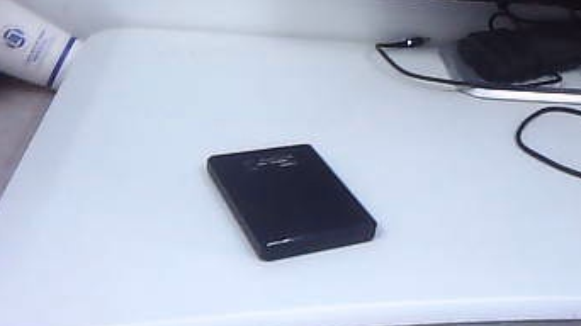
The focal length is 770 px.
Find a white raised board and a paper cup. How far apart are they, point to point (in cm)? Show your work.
White raised board: pixel (138, 286), depth ≈ 44.1 cm
Paper cup: pixel (19, 39), depth ≈ 73.5 cm
Gap in the image plane ≈ 27.3 cm
Depth gap = 73.5 - 44.1 = 29.4 cm
Distance = √(gap in the image plane² + depth gap²) = √(27.3² + 29.4²) = 40.1 cm
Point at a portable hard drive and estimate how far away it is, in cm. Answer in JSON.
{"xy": [293, 201], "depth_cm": 51.8}
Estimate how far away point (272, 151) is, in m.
0.575
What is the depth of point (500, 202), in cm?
57.1
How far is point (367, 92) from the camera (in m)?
0.727
